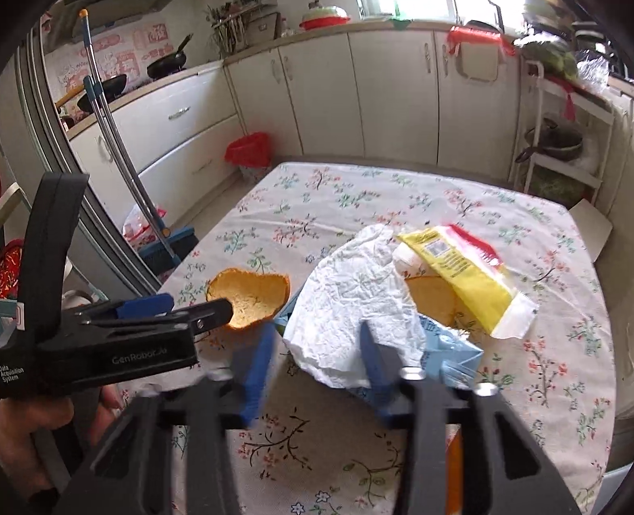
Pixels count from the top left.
the spot at 119,257/the blue carton at 453,352 farther from lens = spot at 119,257
camera depth of the spot at 256,201 (cm) = 34
farther object (the spot at 281,314 | the spot at 292,102) = spot at 292,102
the yellow wrapper at 465,279 depth (from camera) (cm) = 18
the spot at 278,209 observed depth (cm) = 32
the crumpled white tissue at 352,304 depth value (cm) = 14
the spot at 320,318-the spot at 134,211 closer to camera = spot at 320,318
line length the blue carton at 453,352 to the spot at 281,314 (cm) = 11
